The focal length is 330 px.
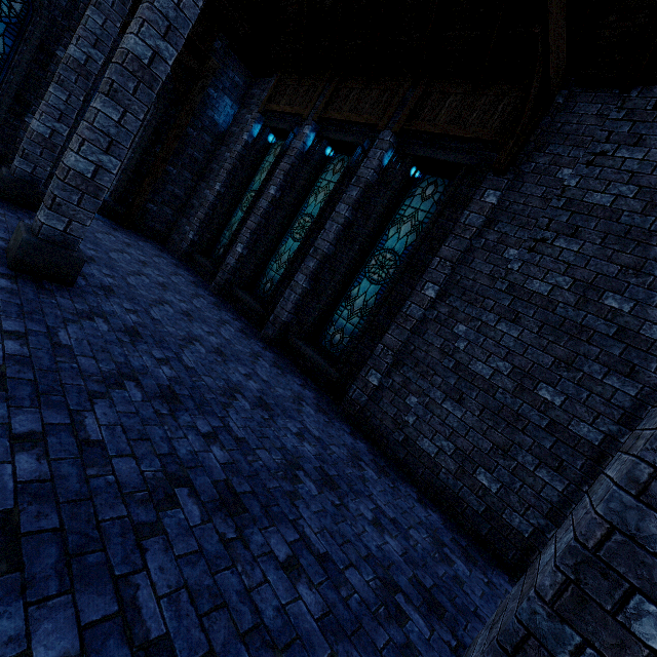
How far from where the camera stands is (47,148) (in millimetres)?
6840

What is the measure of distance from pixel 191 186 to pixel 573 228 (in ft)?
40.1

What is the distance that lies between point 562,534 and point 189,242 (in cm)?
1233

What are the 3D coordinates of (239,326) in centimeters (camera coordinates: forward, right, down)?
(815, -220, -4)

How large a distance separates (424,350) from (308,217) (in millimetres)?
5325

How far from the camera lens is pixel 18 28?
841cm

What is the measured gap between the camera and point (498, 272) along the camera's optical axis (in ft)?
18.2

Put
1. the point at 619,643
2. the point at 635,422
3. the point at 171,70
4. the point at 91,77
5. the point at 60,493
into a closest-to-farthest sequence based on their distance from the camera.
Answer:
the point at 619,643 < the point at 60,493 < the point at 635,422 < the point at 91,77 < the point at 171,70

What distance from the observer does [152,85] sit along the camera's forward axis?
4371 millimetres

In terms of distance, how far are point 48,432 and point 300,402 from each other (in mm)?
3772

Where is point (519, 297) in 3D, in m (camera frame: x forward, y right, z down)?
(5.25, 3.06, -0.50)

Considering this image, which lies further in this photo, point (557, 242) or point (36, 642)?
point (557, 242)

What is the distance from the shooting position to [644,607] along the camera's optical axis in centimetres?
159

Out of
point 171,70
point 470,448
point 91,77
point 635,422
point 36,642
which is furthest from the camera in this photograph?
point 171,70

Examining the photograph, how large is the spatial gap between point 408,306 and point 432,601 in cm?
437

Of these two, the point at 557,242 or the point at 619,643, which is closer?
the point at 619,643

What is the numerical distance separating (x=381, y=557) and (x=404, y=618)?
0.56m

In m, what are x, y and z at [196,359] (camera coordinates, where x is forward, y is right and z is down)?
(5.01, -2.01, 0.48)

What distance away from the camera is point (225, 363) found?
18.0 feet

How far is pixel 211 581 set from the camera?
2.11 metres

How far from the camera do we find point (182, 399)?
3.80m

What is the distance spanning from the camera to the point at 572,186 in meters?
5.23

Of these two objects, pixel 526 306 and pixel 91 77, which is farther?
pixel 91 77
